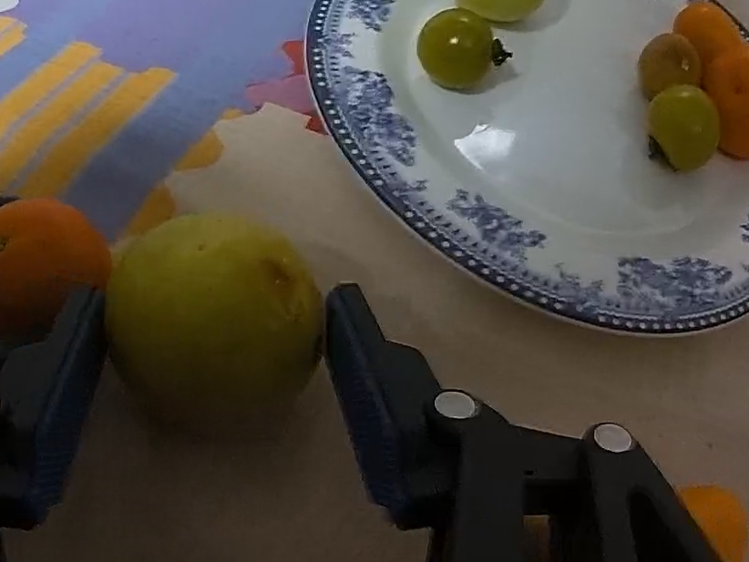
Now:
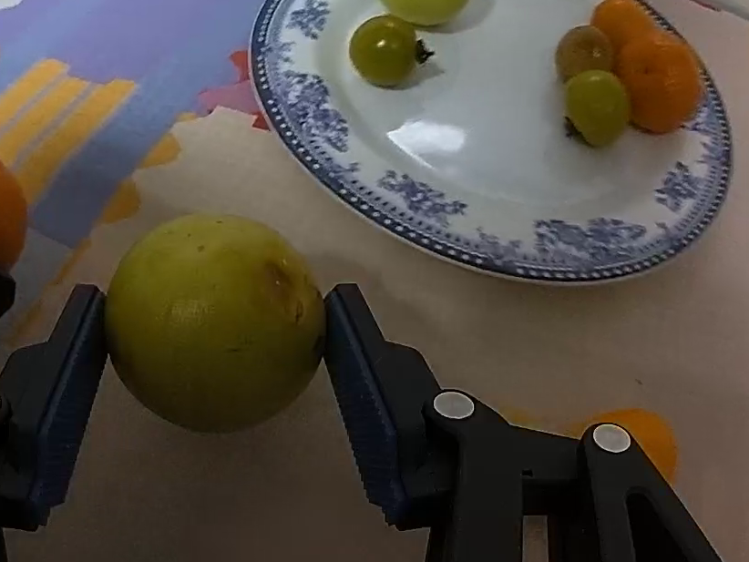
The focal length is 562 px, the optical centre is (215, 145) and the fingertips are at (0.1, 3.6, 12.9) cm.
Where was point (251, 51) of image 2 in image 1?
[306, 42]
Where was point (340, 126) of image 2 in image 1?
[406, 134]
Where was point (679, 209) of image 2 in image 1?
out of view
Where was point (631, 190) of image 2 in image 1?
[716, 224]
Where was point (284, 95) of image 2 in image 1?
[344, 94]
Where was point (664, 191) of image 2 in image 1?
out of view
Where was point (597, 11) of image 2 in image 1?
[680, 17]
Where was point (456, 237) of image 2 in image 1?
[534, 275]
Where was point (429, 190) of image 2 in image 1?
[505, 217]
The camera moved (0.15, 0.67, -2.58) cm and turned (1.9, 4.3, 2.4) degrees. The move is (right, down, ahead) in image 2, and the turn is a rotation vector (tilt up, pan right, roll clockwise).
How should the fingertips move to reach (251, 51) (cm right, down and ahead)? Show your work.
Same point in image 1: (306, 42)
Lens distortion: small
Without the rotation = (306, 42) rotated by (-1.9, -4.3, -2.4) degrees = (259, 59)
Shift in x = 259 - 251 = 8 px, too small to triangulate
Depth ~ 22.3 cm
Right of the camera = (x - centre x) * depth / focal length = (251 - 215) * 22.3 / 562 = 1.4 cm
Down from the camera = (y - centre y) * depth / focal length = (51 - 145) * 22.3 / 562 = -3.7 cm
From the fingertips = (right, down, depth) - fingertips = (1.4, -3.7, 22.3) - (0.1, 3.6, 12.9) = (1.3, -7.3, 9.4) cm
Is that point where the fingertips would close? no
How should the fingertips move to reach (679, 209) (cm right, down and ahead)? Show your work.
Same point in image 1: out of view, so can't triangulate
Depth ~ 14.7 cm
Right of the camera ~ 16.4 cm
Down from the camera ~ 2.3 cm
From the fingertips = (right, down, depth) - fingertips = (16.4, 2.3, 14.7) - (0.1, 3.6, 12.9) = (16.3, -1.3, 1.8) cm
Is that point where the fingertips would close? no
